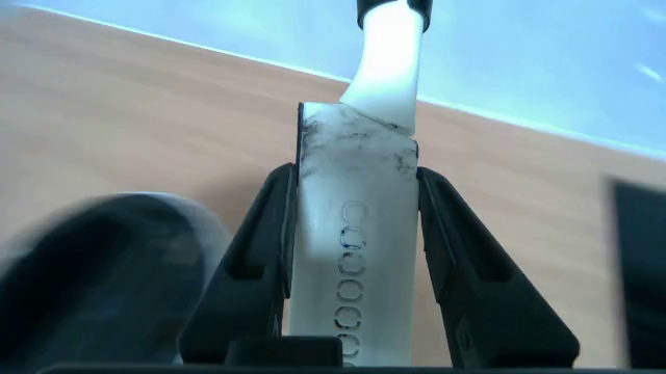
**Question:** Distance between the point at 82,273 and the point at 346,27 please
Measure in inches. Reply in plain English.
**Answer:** Approximately 18.5 inches.

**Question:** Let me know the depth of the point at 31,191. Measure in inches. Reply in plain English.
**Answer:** About 20.1 inches.

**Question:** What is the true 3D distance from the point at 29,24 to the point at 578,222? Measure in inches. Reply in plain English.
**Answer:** 48.4 inches

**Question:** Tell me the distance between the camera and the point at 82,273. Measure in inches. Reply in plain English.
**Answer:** About 8.3 inches from the camera.

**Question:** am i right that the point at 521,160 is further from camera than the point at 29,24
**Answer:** no

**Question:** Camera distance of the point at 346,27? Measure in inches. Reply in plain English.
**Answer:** Maybe 20.8 inches.

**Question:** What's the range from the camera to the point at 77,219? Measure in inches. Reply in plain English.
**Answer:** The camera is 8.7 inches from the point at 77,219.

